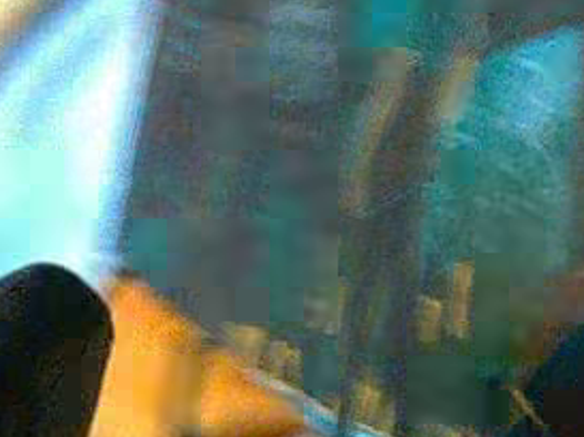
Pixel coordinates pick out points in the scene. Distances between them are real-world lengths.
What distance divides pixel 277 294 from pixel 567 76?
0.056 m

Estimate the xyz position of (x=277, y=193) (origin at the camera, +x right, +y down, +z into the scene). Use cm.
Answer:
(-0.2, -0.4, 12.9)

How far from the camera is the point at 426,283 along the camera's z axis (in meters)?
0.103

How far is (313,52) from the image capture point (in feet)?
0.409

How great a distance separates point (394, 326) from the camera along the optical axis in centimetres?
10.6

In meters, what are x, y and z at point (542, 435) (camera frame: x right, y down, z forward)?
(0.024, 0.021, 0.082)

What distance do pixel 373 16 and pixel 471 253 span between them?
3.7 cm

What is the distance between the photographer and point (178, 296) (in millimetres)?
146

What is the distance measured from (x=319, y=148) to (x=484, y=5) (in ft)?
0.107

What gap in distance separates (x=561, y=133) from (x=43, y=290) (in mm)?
56

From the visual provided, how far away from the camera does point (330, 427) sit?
0.115 meters

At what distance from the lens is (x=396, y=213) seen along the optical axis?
0.108 m

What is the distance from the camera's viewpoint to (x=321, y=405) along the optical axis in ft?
0.380

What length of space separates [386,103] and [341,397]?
38 mm

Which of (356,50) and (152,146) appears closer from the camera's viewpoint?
(356,50)

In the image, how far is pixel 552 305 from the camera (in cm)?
8.3

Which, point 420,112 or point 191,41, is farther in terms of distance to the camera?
point 191,41

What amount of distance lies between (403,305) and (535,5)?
0.038 m

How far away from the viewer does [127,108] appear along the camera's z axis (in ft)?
0.592

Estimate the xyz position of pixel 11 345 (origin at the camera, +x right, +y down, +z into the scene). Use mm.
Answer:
(-25, 11, 79)
